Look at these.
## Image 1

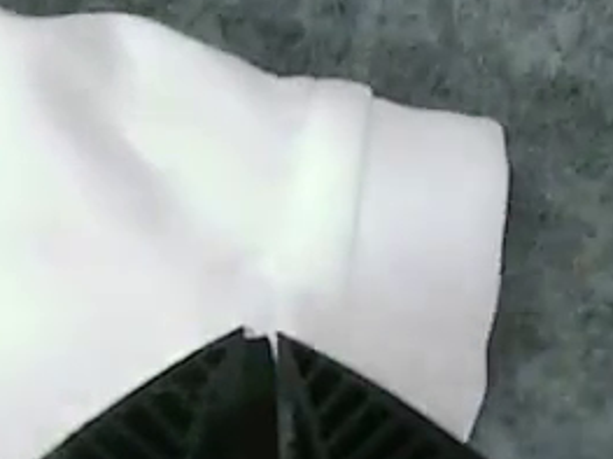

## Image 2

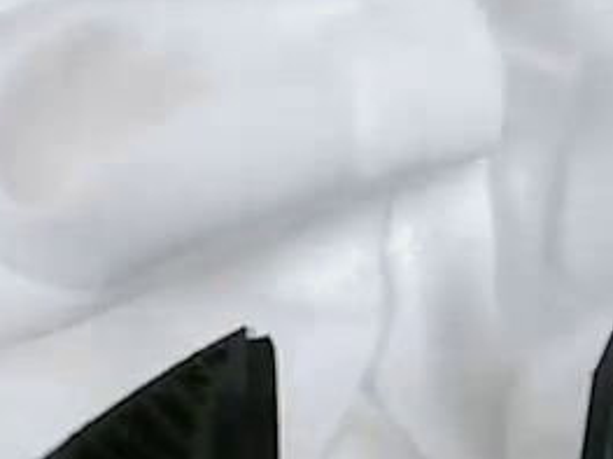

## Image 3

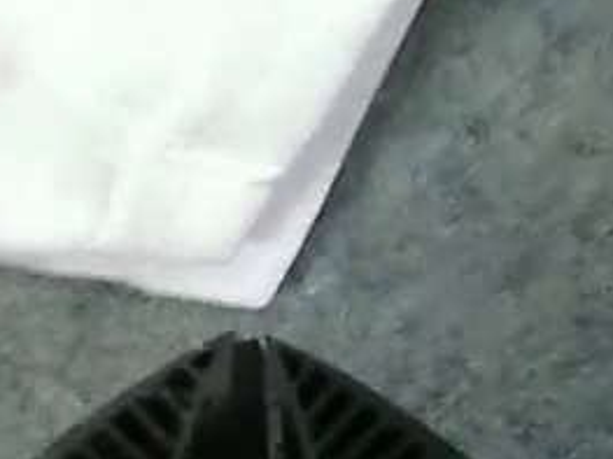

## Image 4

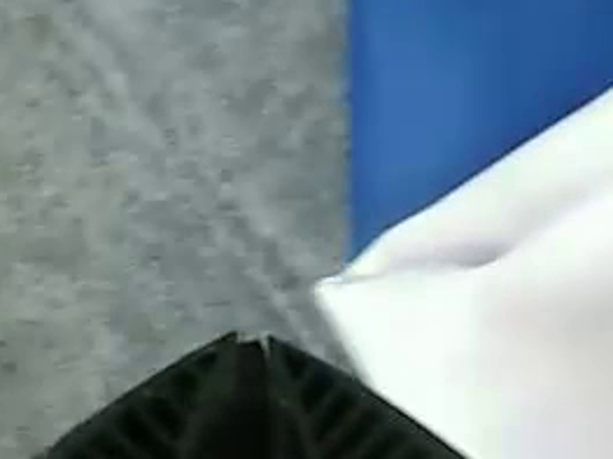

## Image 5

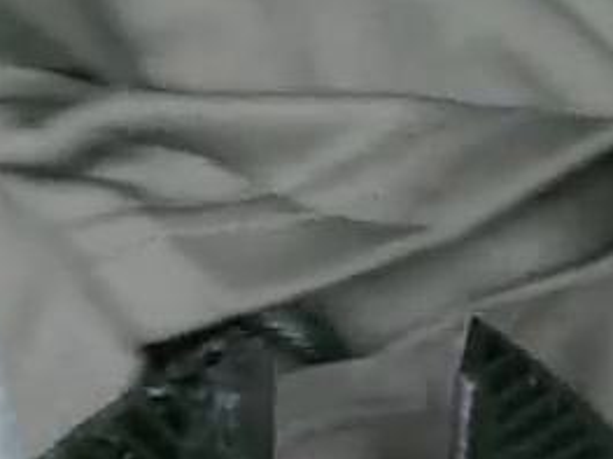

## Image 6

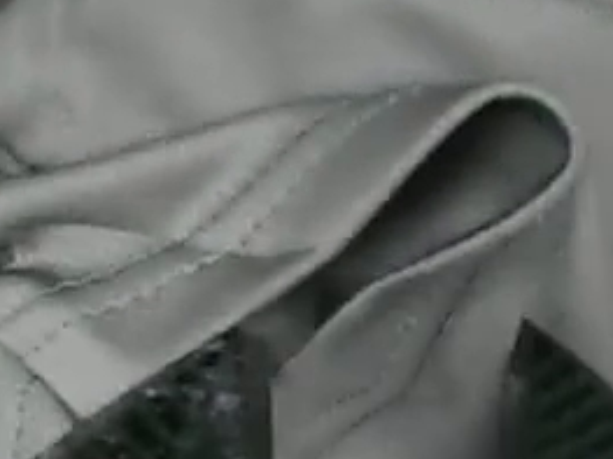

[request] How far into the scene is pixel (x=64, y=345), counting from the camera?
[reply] 5.4 inches.
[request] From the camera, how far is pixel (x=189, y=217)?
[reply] 5.5 inches.
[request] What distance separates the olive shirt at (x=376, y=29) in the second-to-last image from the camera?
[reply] 5.4 inches.
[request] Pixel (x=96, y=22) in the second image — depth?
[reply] 6.1 inches.
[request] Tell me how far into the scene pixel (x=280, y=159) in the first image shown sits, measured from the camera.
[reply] 6.2 inches.
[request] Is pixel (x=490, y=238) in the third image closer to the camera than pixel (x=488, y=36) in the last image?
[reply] Nope.
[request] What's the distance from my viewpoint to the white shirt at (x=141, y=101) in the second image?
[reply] 6.1 inches.
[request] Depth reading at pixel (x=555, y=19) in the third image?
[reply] 5.9 inches.
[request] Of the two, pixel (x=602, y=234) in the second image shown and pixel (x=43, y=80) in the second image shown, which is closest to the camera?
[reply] Pixel (x=43, y=80) in the second image shown.
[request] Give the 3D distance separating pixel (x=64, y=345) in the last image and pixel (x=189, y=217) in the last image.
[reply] 0.9 inches.
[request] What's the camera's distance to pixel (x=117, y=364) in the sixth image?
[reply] 5.3 inches.
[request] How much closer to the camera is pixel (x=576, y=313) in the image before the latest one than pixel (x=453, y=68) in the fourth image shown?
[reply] 1.5 inches.
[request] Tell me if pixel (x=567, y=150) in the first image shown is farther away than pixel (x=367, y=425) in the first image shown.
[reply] Yep.
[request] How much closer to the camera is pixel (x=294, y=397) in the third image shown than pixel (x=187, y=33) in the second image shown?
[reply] 1.5 inches.
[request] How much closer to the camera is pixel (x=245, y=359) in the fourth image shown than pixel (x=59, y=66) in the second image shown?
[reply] 1.0 inches.
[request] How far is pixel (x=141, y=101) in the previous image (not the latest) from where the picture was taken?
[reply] 5.3 inches.
